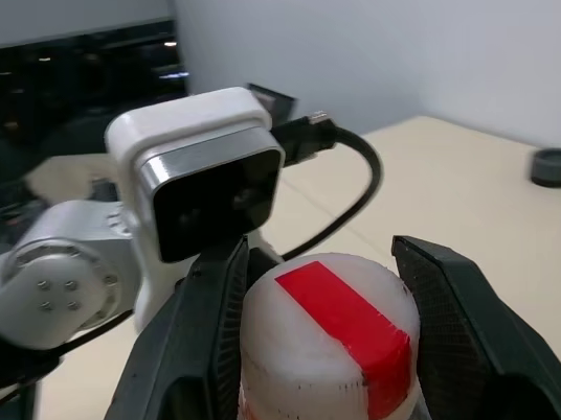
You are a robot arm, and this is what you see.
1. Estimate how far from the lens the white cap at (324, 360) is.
About 7.5 cm
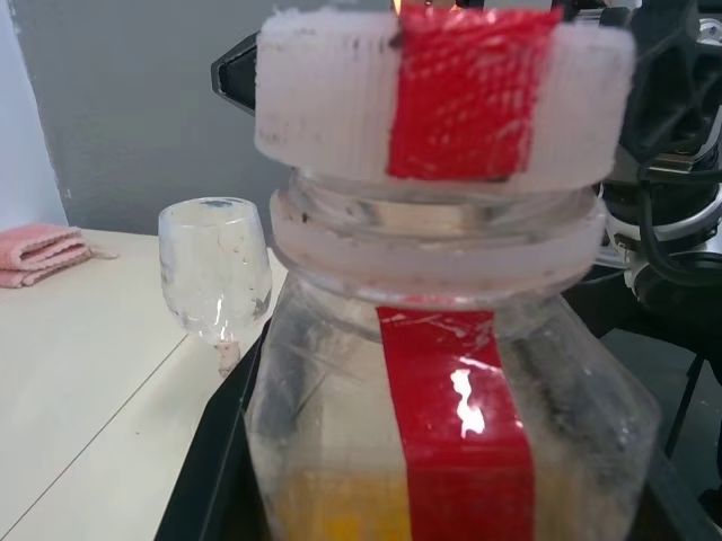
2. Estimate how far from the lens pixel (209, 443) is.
About 6.3 cm
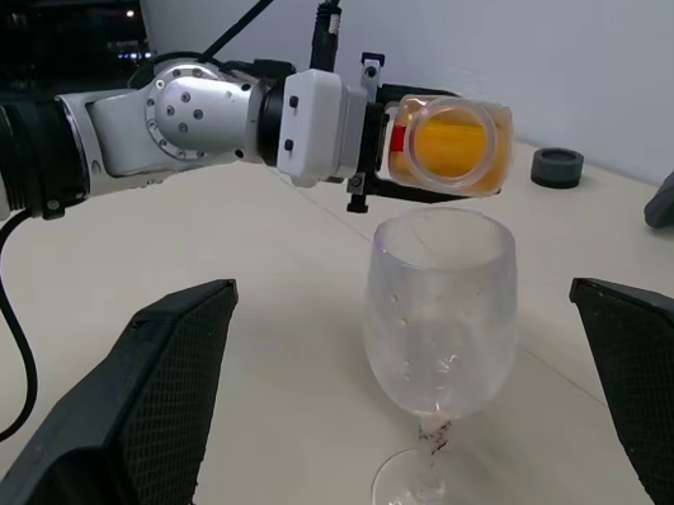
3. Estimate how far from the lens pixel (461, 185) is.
About 23.6 cm
